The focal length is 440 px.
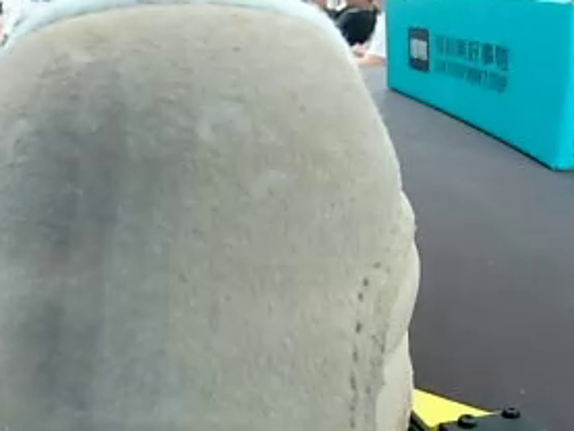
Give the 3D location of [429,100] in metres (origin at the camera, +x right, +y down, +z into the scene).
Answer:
(0.181, -0.143, 0.513)

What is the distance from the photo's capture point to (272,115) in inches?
1.93

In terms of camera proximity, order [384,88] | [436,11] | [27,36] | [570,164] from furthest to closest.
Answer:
[384,88]
[436,11]
[570,164]
[27,36]

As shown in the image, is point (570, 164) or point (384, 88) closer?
point (570, 164)

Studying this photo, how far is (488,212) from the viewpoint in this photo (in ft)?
0.848

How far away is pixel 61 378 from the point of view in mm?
45

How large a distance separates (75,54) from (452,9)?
18.94 inches

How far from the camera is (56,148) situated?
1.74 inches

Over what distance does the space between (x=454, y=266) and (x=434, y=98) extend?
354 mm

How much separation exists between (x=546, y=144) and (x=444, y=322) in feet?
0.810

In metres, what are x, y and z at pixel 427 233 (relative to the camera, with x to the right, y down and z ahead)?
(0.080, 0.009, 0.238)

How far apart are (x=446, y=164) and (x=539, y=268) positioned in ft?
0.493

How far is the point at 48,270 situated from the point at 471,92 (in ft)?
1.513

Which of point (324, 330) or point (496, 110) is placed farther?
point (496, 110)

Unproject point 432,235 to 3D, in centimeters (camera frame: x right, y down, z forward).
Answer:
(8.2, 1.0, 23.6)

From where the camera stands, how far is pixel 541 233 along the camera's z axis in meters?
0.232

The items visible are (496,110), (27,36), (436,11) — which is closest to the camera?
(27,36)

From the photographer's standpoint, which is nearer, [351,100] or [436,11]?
[351,100]

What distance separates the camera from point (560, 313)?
167mm

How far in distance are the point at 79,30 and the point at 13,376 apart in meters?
0.045

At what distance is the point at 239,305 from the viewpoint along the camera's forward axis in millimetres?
48

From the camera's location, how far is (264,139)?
0.049 meters

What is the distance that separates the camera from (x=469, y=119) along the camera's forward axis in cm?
43.6
